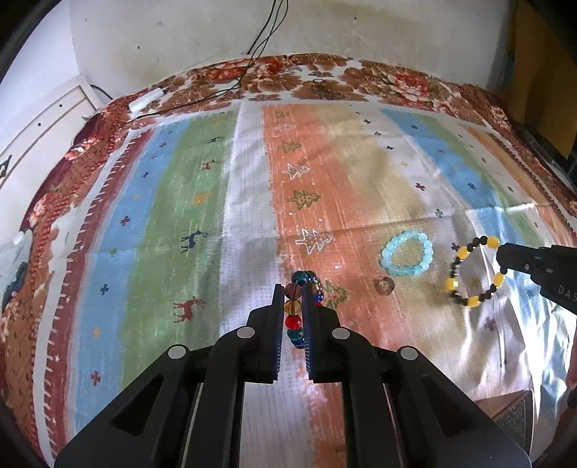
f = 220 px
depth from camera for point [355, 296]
8.3 inches
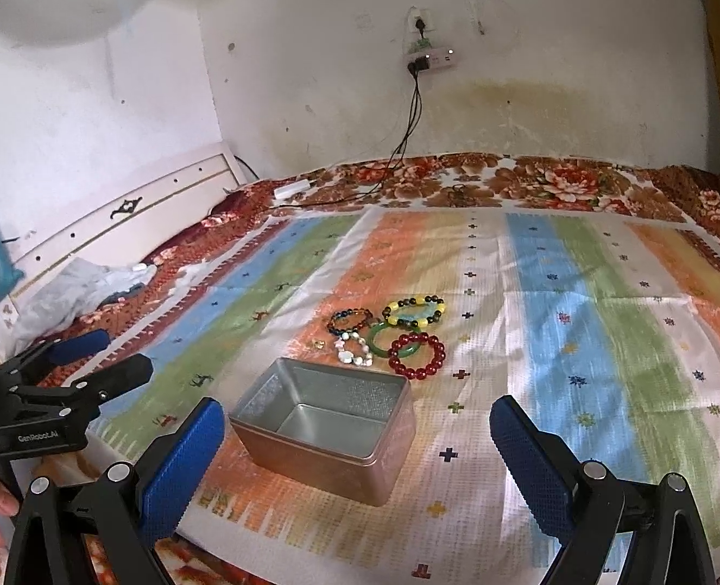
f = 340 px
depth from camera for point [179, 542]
8.3 inches
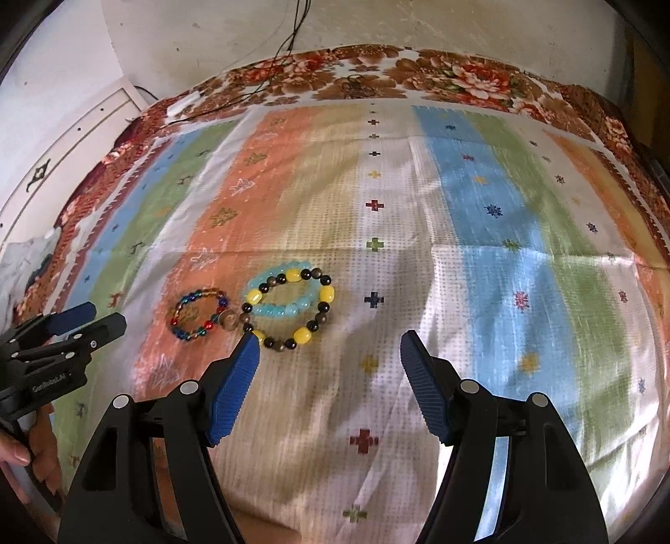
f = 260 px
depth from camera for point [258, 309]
8.8 inches
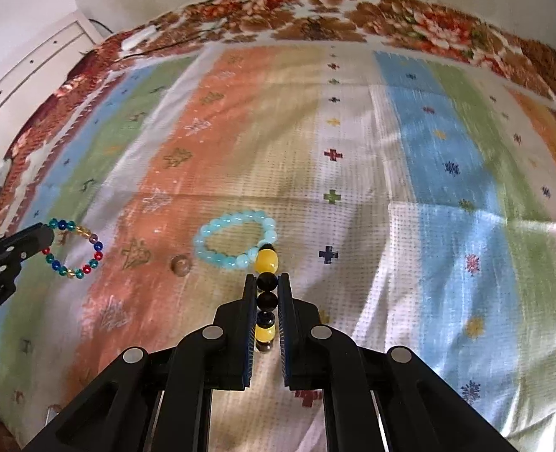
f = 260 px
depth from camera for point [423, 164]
9.8 inches
